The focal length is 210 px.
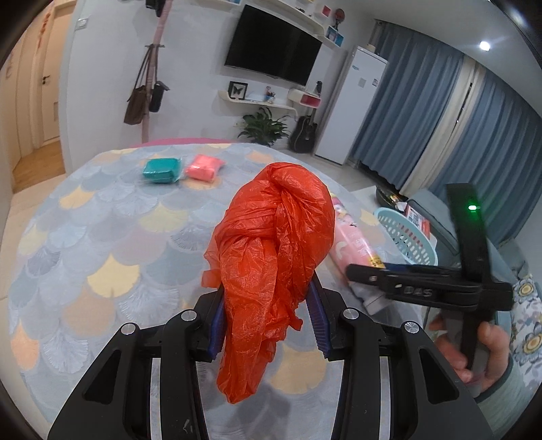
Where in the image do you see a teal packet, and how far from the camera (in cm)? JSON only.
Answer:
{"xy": [160, 171], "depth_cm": 24.8}

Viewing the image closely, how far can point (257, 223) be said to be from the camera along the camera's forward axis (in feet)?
0.338

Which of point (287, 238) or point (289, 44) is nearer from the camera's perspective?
point (287, 238)

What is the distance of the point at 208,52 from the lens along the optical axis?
1.208 metres

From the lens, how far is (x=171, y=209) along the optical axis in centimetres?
23.6

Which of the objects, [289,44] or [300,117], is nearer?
[289,44]

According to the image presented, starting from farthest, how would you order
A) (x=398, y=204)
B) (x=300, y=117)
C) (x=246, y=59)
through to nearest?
(x=300, y=117) → (x=246, y=59) → (x=398, y=204)

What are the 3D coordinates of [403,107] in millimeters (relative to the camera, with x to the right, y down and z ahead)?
(1790, -1587, 2098)

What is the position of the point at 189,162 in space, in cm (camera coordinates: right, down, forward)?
(-13.5, -10.1, 31.7)

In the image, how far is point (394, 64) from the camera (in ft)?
6.236

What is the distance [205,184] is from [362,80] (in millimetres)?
2755

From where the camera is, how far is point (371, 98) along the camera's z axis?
2.119m

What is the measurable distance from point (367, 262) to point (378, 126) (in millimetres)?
3053

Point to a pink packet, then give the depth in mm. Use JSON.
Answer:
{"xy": [203, 168], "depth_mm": 279}

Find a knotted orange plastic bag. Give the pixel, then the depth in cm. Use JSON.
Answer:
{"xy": [271, 244], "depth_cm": 10.2}

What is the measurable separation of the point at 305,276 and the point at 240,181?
246mm

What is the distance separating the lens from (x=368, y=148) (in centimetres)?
271.7

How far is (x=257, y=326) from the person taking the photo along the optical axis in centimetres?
8.3

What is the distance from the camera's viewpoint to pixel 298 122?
247.5 cm

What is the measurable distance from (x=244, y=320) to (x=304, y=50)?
2.471m
